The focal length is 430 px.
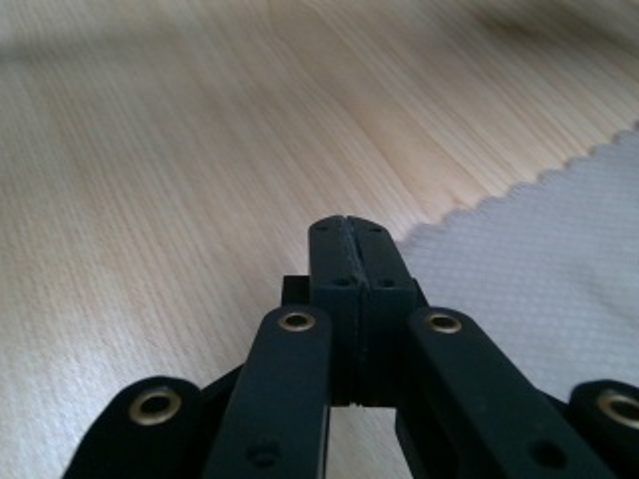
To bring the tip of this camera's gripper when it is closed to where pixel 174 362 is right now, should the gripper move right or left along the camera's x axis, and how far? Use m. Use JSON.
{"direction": "left", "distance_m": 0.043}

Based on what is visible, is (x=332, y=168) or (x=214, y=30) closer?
(x=332, y=168)

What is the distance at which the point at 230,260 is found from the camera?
0.12 metres

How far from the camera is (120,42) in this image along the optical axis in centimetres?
16.4

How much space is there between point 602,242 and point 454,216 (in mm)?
49

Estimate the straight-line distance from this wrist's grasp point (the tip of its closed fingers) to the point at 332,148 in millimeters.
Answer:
54

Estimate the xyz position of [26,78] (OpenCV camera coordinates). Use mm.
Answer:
(-104, -57, 150)

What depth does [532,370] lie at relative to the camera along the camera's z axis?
0.388 feet

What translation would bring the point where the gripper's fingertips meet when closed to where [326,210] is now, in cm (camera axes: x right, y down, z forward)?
(-0.4, -1.8, 2.4)

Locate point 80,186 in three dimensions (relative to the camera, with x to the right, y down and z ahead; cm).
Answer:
(-7.4, -1.6, 13.1)

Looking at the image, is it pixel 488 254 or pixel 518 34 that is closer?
pixel 488 254

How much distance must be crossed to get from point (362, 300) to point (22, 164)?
11.9 centimetres

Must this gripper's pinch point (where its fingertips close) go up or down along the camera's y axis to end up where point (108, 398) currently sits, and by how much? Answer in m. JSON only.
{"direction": "down", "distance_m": 0.030}

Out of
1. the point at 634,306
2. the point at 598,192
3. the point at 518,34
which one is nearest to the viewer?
the point at 634,306

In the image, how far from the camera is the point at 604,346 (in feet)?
0.41

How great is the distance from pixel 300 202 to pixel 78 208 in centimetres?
6.7

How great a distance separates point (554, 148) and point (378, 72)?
7.2 centimetres

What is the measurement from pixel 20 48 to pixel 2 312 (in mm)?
105

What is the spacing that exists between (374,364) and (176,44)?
0.15 m

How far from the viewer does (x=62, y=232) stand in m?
0.12

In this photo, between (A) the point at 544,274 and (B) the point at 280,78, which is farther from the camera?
(B) the point at 280,78

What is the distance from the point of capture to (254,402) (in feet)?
0.18

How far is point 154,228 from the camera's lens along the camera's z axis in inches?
5.00

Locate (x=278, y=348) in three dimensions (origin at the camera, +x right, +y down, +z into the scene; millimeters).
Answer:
(-6, 17, 66)

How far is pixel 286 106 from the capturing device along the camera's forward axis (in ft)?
0.52

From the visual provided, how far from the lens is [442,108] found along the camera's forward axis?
0.17m

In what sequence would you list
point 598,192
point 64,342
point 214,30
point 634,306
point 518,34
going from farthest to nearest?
point 518,34 > point 214,30 > point 598,192 > point 634,306 > point 64,342
